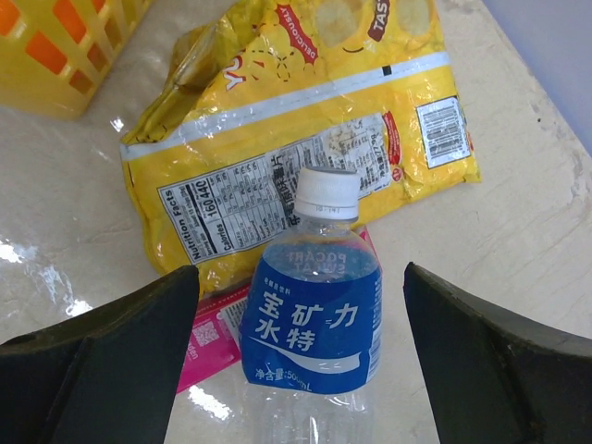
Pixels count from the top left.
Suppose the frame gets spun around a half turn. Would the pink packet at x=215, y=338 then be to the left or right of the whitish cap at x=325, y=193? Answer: right
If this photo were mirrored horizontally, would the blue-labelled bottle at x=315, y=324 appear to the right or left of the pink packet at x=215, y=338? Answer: left
